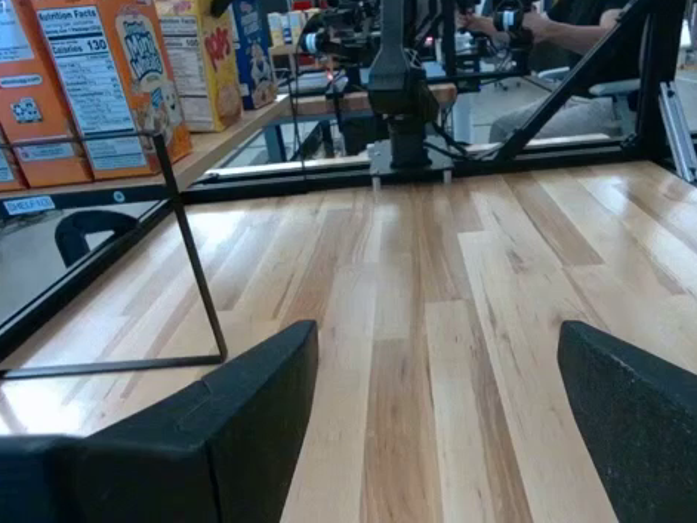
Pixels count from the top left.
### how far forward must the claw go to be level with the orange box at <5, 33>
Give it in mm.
213 mm

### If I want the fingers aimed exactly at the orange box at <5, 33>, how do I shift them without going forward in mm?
left 246 mm and up 86 mm

